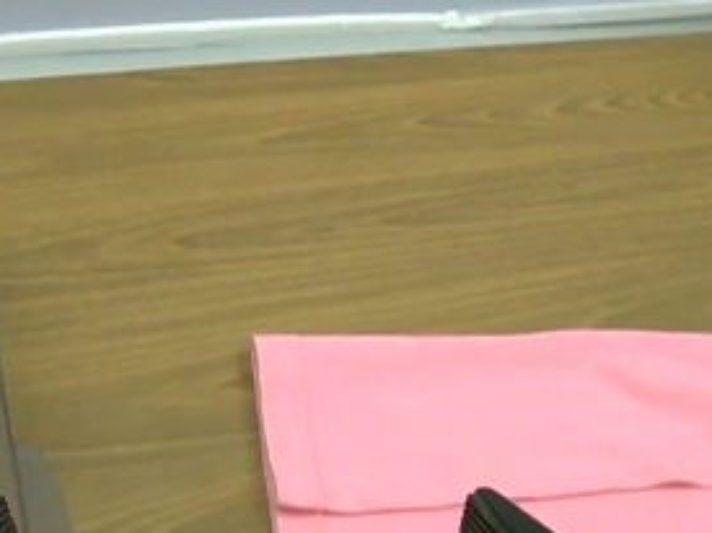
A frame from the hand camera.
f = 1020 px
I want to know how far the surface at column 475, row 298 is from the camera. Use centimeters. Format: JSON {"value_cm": 54.5}
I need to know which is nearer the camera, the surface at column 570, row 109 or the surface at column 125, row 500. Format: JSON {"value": "surface at column 125, row 500"}
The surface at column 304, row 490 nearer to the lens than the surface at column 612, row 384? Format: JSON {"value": true}
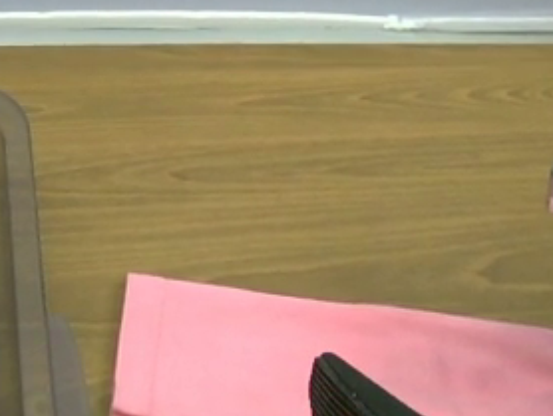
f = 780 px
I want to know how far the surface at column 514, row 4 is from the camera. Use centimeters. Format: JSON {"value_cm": 75.3}
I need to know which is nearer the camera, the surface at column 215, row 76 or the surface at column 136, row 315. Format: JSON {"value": "surface at column 136, row 315"}
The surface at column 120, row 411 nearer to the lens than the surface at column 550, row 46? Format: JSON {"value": true}
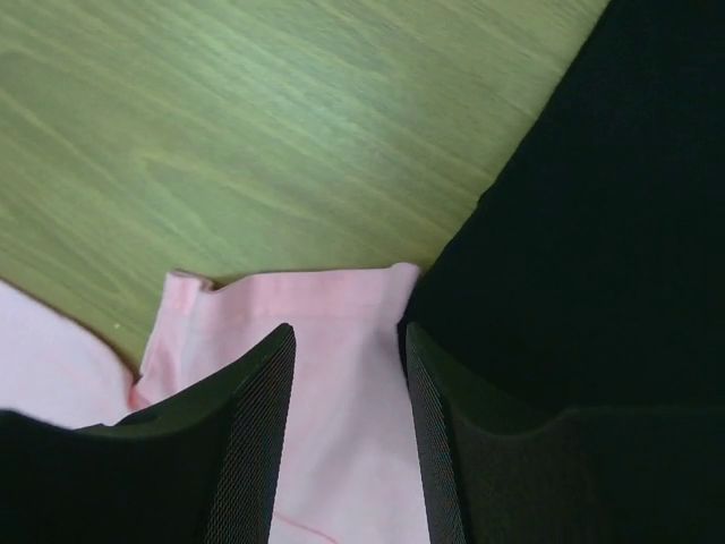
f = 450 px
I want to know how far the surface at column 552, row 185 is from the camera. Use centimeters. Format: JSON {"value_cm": 15.7}
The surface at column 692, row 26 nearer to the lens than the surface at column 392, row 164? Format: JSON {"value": true}
